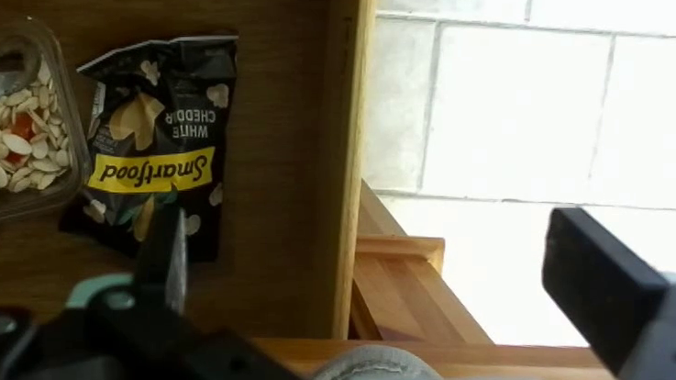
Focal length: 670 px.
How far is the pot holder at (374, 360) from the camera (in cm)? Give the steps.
Real span ≈ 4.9 cm
Edge pixels: (316, 370), (423, 361)
Span in pixels = √((423 - 316)² + (370 - 361)²) = 107 px
Depth = focal length × real span / span in pixels = 670 × 4.9 / 107 = 30.7 cm
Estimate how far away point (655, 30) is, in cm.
119.2
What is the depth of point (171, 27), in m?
0.531
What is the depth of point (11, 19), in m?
0.463
